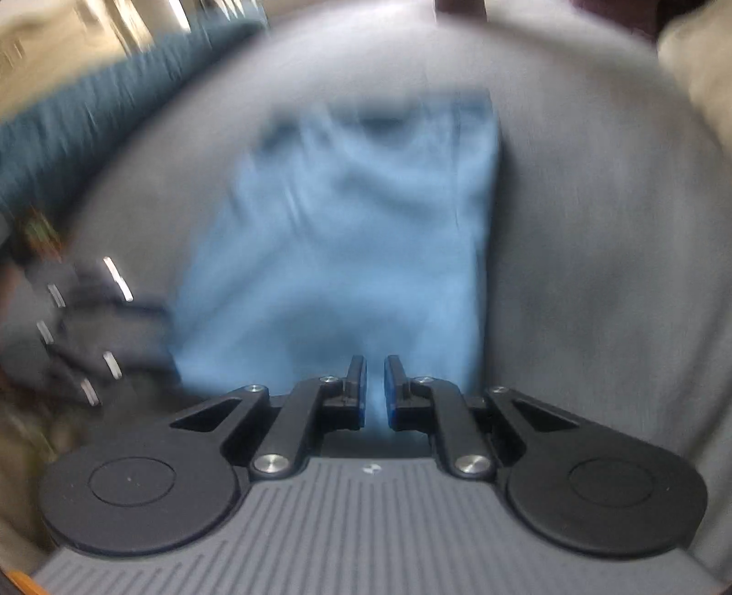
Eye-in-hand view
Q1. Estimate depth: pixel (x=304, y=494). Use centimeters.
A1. The range from the camera to pixel (x=304, y=494) is 5.5 cm.

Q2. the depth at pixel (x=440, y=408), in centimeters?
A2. Seen from the camera, pixel (x=440, y=408) lies at a depth of 8.5 cm.

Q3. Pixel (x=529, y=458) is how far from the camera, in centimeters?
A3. In camera coordinates, pixel (x=529, y=458) has a depth of 6.2 cm.

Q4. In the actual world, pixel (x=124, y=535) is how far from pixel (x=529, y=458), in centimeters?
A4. The distance of pixel (x=124, y=535) from pixel (x=529, y=458) is about 7.9 cm.

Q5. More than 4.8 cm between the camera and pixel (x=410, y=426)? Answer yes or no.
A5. Yes

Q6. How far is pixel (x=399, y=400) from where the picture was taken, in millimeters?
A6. Seen from the camera, pixel (x=399, y=400) lies at a depth of 97 mm.

